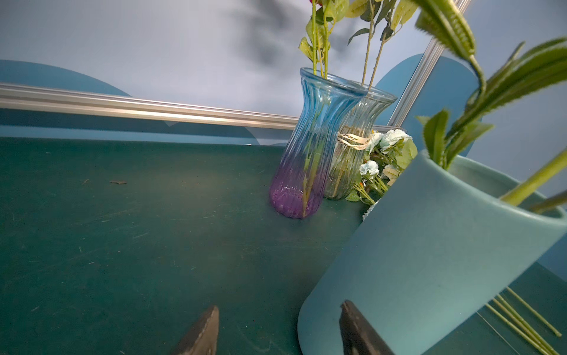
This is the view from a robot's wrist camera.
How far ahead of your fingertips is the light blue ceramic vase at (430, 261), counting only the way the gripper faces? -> 1.5 cm
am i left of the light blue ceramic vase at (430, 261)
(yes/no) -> yes
